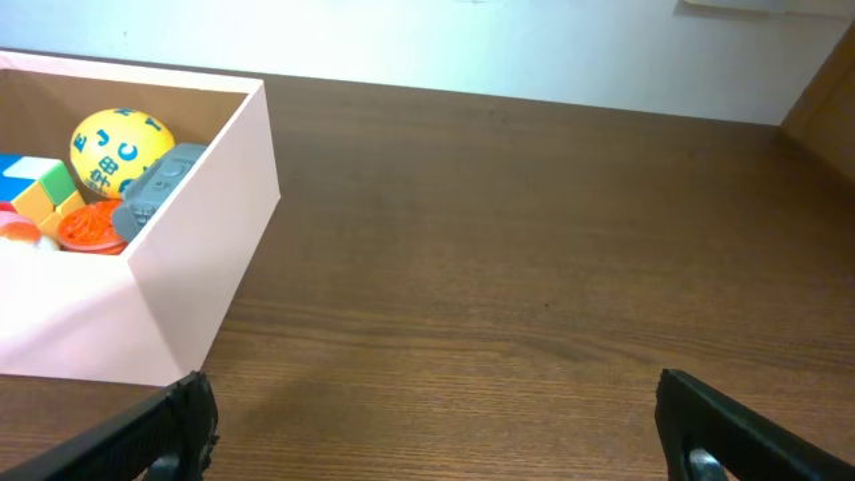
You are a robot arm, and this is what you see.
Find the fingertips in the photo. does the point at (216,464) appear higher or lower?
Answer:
lower
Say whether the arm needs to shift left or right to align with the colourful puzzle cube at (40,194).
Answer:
left
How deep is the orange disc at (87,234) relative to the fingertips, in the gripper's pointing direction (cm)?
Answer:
19 centimetres
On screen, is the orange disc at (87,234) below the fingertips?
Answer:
no
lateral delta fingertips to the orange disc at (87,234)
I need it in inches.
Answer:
9 inches left
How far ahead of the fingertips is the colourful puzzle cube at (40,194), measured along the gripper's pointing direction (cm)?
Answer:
20 centimetres
